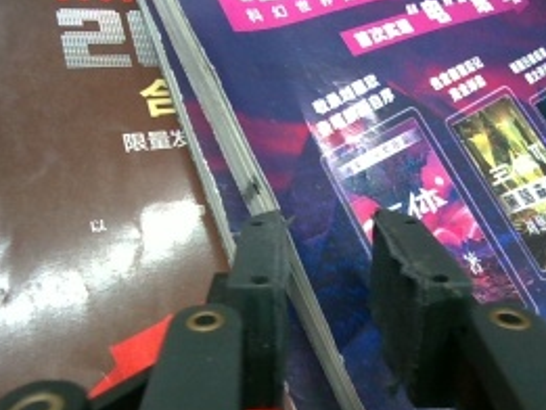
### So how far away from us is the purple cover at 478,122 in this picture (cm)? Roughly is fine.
15 cm

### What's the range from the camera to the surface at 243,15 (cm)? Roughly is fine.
14 cm

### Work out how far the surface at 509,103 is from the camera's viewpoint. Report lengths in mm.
162 mm

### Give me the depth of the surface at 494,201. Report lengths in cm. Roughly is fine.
14 cm

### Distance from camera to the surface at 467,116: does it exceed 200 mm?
Nope

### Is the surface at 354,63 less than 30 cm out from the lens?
Yep

